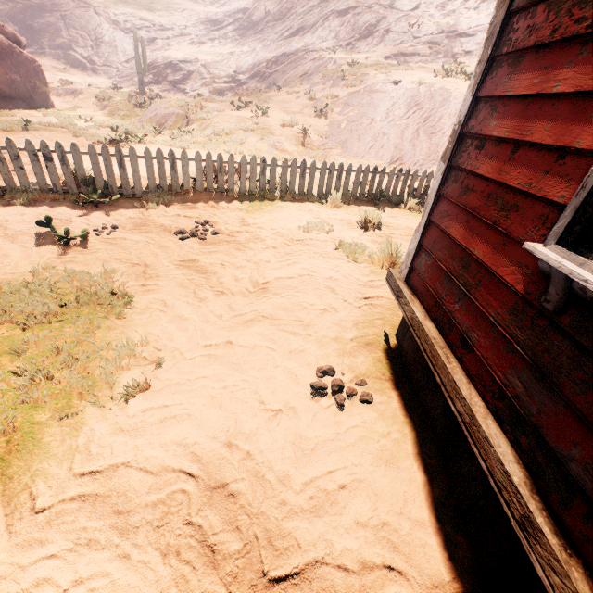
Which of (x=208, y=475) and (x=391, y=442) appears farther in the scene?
(x=391, y=442)

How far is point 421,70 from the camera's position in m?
17.9

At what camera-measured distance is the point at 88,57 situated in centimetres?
3650

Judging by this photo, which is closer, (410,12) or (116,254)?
(116,254)

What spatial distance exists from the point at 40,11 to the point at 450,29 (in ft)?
156

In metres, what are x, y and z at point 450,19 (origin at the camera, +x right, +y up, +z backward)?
(13.71, 24.57, -26.34)

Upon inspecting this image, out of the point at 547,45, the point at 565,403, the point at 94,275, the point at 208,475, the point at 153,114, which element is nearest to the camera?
the point at 565,403

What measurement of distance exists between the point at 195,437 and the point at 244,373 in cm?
74

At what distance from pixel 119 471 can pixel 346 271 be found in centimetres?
343

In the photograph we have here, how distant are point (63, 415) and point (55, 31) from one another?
55.4 metres

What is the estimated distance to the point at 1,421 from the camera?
2158 millimetres

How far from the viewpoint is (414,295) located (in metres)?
2.59

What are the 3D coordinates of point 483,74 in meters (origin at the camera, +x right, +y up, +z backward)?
(1.23, 1.46, -1.96)

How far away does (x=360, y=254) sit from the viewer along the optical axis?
4699 millimetres

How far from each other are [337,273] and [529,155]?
2.84 m

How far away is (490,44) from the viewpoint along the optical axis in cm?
190

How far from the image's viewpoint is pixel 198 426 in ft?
7.73

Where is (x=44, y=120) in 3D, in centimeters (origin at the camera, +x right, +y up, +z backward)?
(-1255, 876, -1479)

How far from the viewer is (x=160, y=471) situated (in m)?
2.04

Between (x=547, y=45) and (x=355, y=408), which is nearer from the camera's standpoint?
(x=547, y=45)

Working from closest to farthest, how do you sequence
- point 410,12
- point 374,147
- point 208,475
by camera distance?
point 208,475 < point 374,147 < point 410,12

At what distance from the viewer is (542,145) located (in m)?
1.45

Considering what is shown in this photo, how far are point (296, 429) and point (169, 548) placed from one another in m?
1.08
